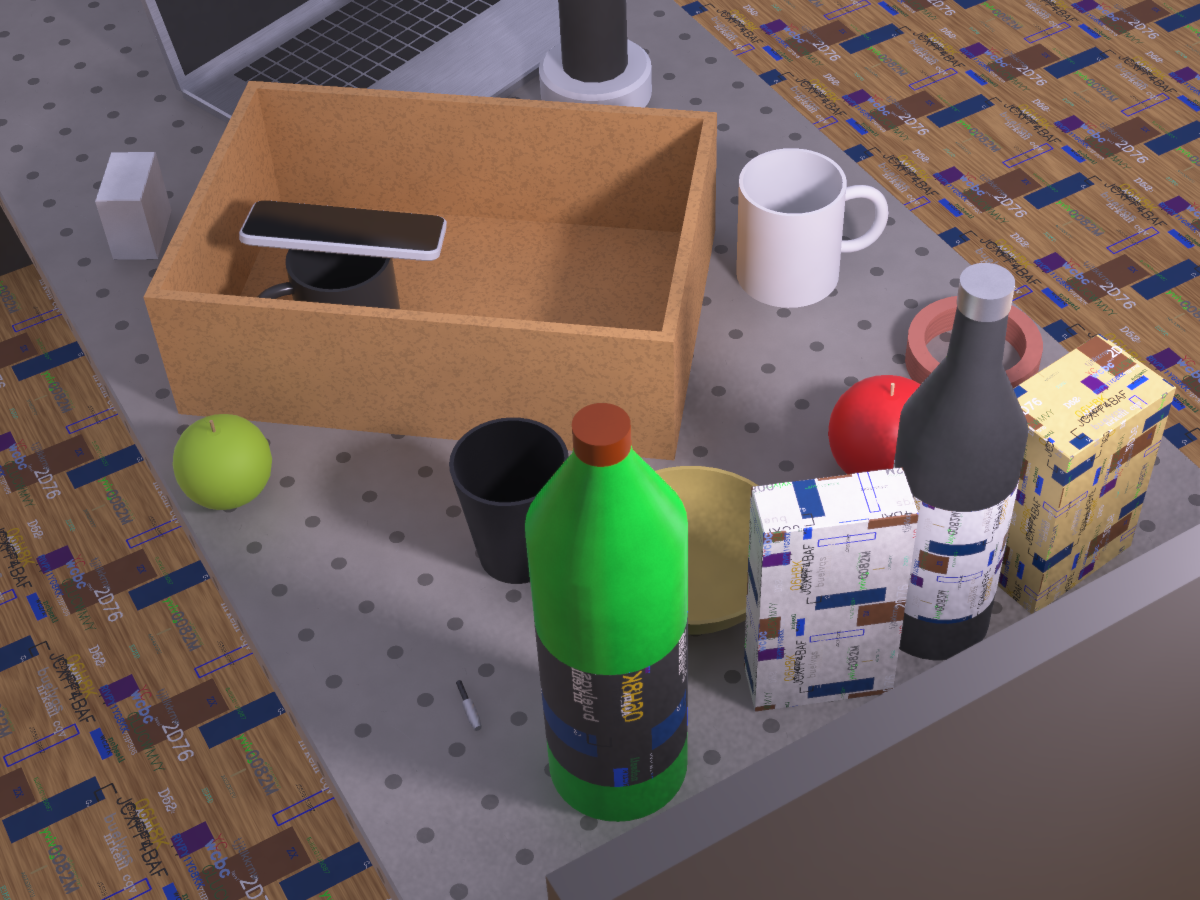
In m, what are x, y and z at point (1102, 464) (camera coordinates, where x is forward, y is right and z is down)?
(1.122, 0.316, 0.009)

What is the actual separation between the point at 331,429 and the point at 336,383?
1.98 inches

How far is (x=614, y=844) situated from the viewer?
0.625 meters

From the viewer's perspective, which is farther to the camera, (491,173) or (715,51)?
(715,51)

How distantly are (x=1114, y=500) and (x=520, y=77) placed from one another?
0.711 m

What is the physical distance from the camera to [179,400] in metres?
1.347

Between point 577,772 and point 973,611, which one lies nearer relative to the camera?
point 577,772

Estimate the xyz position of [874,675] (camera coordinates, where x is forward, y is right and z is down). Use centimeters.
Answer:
(114.4, 17.6, 14.4)

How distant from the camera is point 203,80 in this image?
163.0 cm

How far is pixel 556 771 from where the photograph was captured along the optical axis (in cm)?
110.2

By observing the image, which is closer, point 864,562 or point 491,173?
point 864,562

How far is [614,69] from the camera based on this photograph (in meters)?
1.564

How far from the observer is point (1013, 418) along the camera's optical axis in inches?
40.99

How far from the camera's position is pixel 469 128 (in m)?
1.431

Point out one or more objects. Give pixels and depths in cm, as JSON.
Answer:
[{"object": "box", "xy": [133, 205], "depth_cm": 143.8}, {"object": "mug", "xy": [799, 242], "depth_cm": 136.5}]

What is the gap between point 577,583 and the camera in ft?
3.070

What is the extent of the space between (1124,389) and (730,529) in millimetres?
283

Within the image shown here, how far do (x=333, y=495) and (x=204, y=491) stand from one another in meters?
0.095
